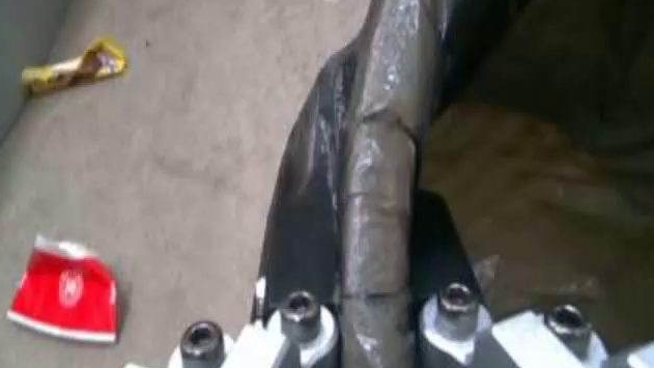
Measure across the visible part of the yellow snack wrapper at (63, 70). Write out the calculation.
Real size ≈ 19.8 cm
Edge pixels: (23, 84), (123, 51)
Apparent size = √((123 - 23)² + (84 - 51)²) = 105 px
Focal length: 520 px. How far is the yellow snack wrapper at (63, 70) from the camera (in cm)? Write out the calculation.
Distance = focal length × real size / apparent size = 520 × 19.8 / 105 = 98.1 cm
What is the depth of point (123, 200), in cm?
80.6
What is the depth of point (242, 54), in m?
0.992
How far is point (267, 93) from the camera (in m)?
0.909
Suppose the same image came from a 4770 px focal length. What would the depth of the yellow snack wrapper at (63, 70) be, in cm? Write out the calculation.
Distance = focal length × real size / apparent size = 4770 × 19.8 / 105 = 899.5 cm
